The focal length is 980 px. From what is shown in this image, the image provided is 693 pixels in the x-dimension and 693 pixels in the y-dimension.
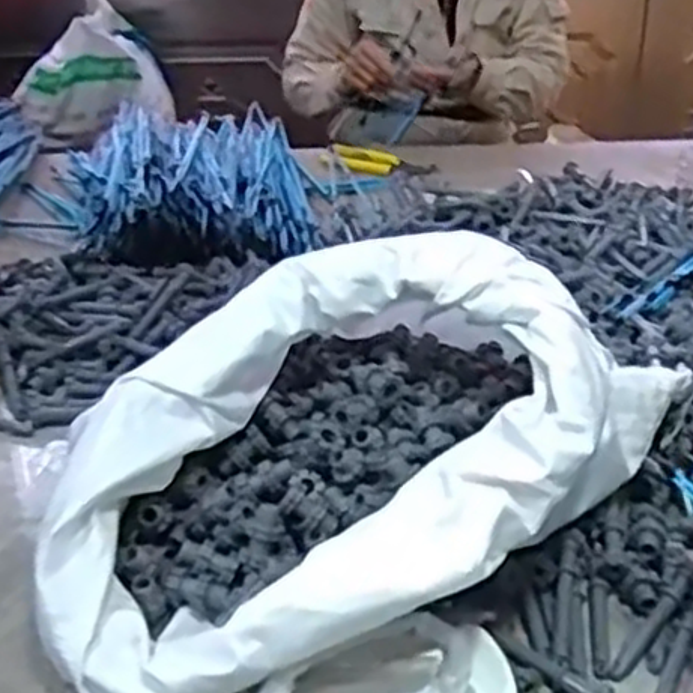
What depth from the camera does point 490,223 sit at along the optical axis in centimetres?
113.8

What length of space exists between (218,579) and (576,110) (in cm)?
214.2

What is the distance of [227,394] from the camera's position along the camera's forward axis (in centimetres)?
68.0

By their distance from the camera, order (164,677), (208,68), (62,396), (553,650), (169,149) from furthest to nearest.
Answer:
1. (208,68)
2. (169,149)
3. (62,396)
4. (553,650)
5. (164,677)

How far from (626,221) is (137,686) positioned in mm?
751

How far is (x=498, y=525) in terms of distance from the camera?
0.567 meters

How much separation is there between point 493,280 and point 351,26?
45.23 inches

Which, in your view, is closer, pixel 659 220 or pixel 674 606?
pixel 674 606

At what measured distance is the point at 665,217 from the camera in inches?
42.84

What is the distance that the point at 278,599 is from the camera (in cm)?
55.4

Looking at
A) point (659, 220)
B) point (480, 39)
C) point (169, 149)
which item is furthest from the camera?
point (480, 39)

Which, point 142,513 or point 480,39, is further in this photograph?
point 480,39

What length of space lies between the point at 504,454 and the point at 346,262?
202 millimetres

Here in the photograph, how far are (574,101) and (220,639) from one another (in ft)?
7.296

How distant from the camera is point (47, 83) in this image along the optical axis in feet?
6.474

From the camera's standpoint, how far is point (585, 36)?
245.3cm

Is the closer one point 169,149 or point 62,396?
point 62,396

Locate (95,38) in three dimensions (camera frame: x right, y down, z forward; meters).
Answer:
(-0.496, -0.609, 1.903)

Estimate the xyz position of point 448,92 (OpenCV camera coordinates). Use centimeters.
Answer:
(15.1, -37.6, 143.4)

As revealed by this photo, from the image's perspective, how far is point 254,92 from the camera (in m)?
2.591

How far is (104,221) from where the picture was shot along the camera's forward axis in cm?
108.7

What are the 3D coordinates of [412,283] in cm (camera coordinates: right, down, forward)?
(4.6, -4.5, 68.8)

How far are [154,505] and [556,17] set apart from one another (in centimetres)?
137.5
